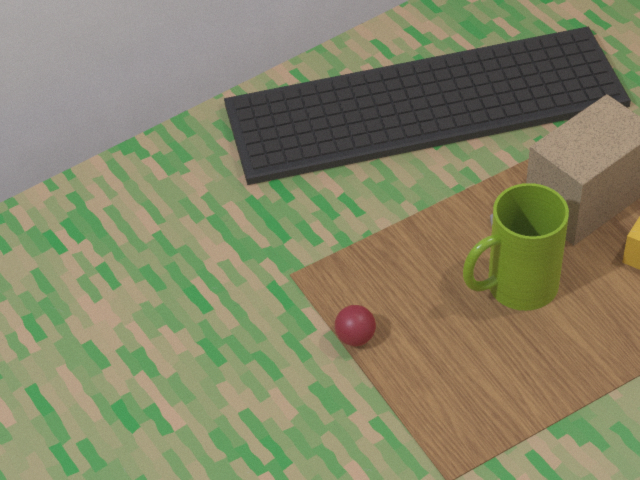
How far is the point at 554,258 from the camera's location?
1289mm

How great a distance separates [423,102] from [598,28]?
251 millimetres

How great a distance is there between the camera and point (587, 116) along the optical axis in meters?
1.379

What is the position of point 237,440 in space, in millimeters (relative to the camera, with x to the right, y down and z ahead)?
(-76, 185, 1257)

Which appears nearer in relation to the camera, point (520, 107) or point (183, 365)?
point (183, 365)

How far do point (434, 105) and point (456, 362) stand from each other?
338 millimetres

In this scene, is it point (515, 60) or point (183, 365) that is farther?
point (515, 60)

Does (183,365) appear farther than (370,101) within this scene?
No

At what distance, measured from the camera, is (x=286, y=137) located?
1488mm

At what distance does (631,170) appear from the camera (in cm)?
137.3

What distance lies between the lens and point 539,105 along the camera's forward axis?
4.928ft

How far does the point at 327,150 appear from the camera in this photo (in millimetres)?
1472

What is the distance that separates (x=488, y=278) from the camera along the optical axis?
4.357ft

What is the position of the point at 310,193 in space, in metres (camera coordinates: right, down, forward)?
(-0.010, -0.050, 1.455)

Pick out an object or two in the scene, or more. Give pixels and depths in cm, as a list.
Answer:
- keyboard (419,104): 151.2 cm
- ball (355,325): 129.0 cm

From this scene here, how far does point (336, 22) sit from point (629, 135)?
52.6 centimetres

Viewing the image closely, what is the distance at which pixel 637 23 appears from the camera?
5.278 ft

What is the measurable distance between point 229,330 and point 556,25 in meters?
0.572
